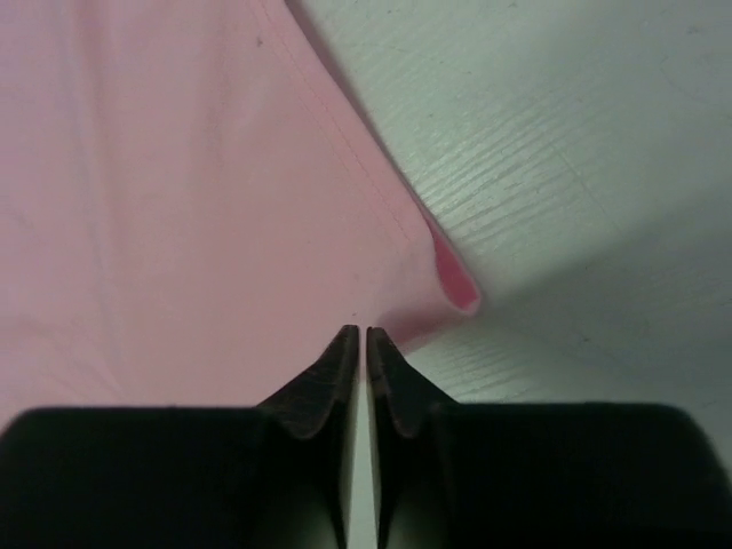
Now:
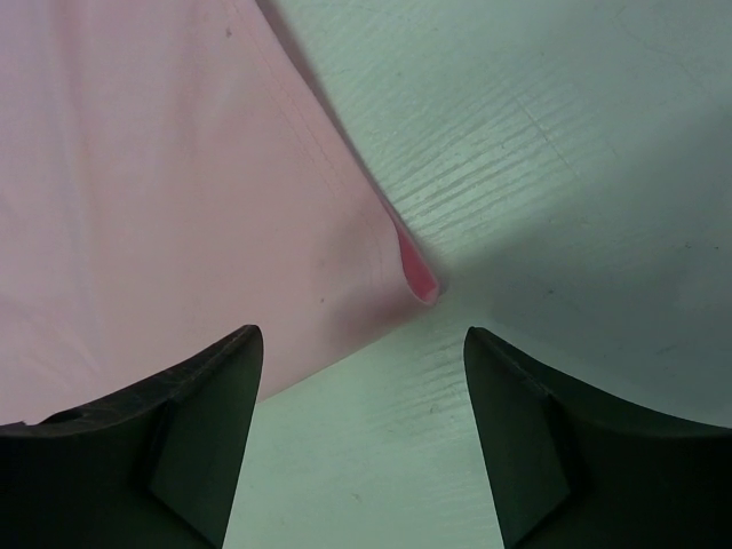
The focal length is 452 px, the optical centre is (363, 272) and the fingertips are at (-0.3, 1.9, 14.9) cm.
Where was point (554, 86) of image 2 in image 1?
[592, 133]
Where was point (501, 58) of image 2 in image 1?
[537, 104]
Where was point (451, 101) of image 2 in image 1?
[484, 144]
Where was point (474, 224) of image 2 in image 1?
[506, 267]
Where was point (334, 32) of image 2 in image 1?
[364, 72]
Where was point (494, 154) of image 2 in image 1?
[529, 199]
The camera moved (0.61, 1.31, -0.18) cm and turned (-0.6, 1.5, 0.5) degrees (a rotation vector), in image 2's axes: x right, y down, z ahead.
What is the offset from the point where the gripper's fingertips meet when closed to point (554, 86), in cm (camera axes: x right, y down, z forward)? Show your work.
Same point in image 1: (592, 133)
Lens distortion: small
With the camera's turn undone = (592, 133) rotated by (0.6, -1.5, -0.5) degrees = (577, 128)
Shift in y = 128 - 86 = 42 px
Pixels from centre = 128 - 272 = -144 px
Depth = (focal length * move down - pixels from centre * move ahead) / shift = (452 * 1.31 - (-144) * (-0.18)) / 42 = (592.12 - 25.92) / 42 = 566.2 / 42 = 13.5 cm
Right of the camera = (x - centre x) * depth / focal length = (554 - 363) * 13.5 / 452 = 5.7 cm
Down from the camera = (y - centre y) * depth / focal length = (86 - 272) * 13.5 / 452 = -5.6 cm
Offset = (right, down, depth) - fingertips = (5.7, -5.6, 13.5) - (-0.3, 1.9, 14.9) = (6.0, -7.5, -1.4) cm
Between the fingers? no
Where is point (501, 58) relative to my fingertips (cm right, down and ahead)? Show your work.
Same point in image 1: (537, 104)
Lens distortion: small
With the camera's turn undone = (537, 104) rotated by (0.6, -1.5, -0.5) degrees = (523, 99)
Shift in y = 99 - 58 = 41 px
Pixels from centre = 99 - 272 = -173 px
Depth = (focal length * move down - pixels from centre * move ahead) / shift = (452 * 1.31 - (-173) * (-0.18)) / 41 = (592.12 - 31.14) / 41 = 560.98 / 41 = 13.7 cm
Right of the camera = (x - centre x) * depth / focal length = (501 - 363) * 13.7 / 452 = 4.2 cm
Down from the camera = (y - centre y) * depth / focal length = (58 - 272) * 13.7 / 452 = -6.5 cm
Offset = (right, down, depth) - fingertips = (4.2, -6.5, 13.7) - (-0.3, 1.9, 14.9) = (4.5, -8.4, -1.2) cm
Between the fingers? no
